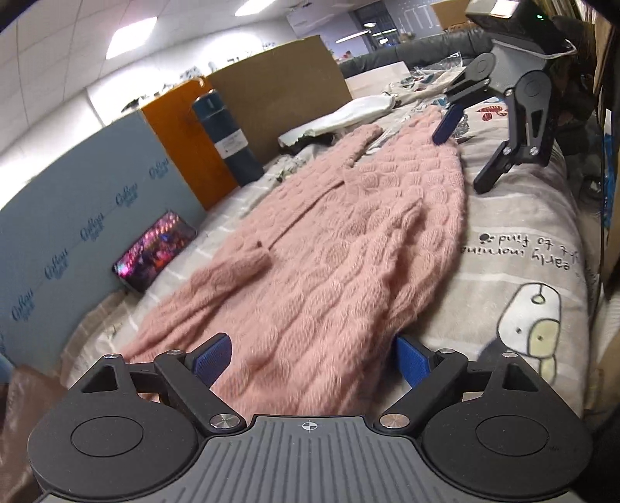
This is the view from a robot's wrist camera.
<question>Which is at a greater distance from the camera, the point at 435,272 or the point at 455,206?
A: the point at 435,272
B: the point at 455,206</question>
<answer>B</answer>
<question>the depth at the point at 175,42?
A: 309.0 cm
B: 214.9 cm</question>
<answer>A</answer>
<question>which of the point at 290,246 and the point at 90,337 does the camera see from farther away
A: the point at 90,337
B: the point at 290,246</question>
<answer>A</answer>
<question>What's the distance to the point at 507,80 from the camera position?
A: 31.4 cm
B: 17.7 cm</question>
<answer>B</answer>
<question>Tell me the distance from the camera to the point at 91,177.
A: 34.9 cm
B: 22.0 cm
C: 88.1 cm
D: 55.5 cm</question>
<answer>A</answer>
